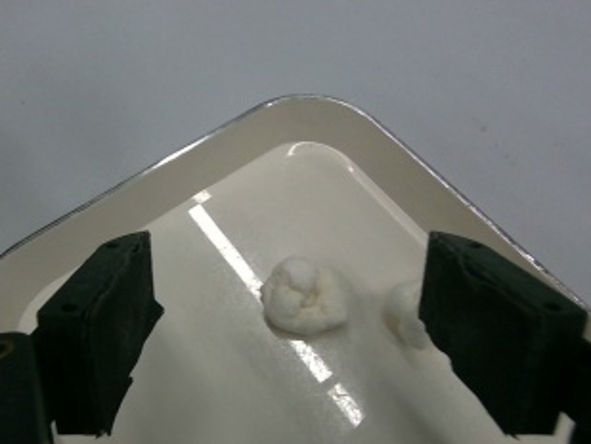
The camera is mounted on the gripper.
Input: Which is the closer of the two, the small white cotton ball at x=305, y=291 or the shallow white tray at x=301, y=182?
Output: small white cotton ball
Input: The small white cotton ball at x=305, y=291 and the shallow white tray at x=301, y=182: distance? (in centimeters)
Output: 4.9
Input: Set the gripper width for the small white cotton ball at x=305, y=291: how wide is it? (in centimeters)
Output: 2.6
